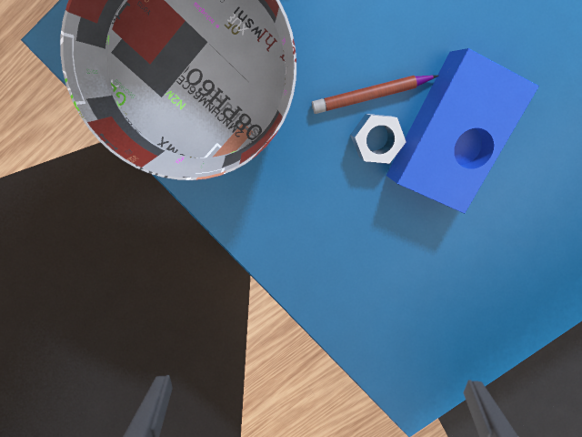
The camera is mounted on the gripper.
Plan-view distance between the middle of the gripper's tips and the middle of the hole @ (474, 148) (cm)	16.3
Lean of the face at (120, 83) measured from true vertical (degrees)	90
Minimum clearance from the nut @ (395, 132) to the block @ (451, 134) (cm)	0.5
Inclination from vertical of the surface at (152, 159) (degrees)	1
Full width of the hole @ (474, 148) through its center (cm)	3.4
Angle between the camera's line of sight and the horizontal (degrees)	72
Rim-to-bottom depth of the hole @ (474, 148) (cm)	2.0
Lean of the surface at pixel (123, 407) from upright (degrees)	0
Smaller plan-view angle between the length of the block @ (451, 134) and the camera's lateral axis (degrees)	66
